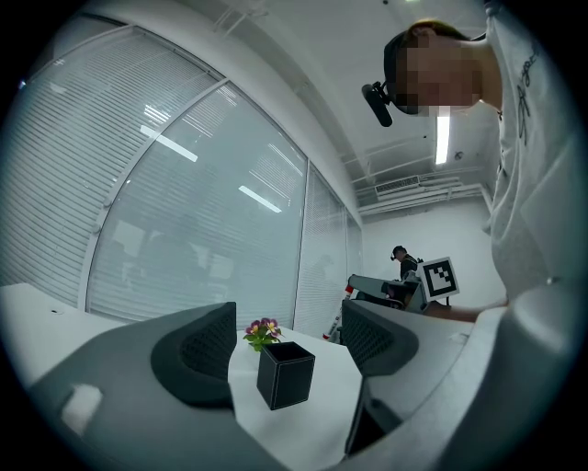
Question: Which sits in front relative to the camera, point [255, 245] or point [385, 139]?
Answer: point [255, 245]

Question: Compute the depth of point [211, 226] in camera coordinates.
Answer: 22.8 inches

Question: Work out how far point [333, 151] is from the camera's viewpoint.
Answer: 88.2 inches

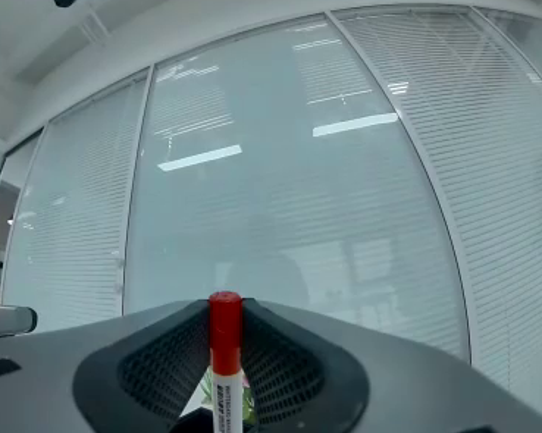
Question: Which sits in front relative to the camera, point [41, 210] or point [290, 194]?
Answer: point [290, 194]

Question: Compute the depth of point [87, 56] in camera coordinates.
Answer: 51.8 inches

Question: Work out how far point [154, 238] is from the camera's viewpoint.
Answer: 28.4 inches

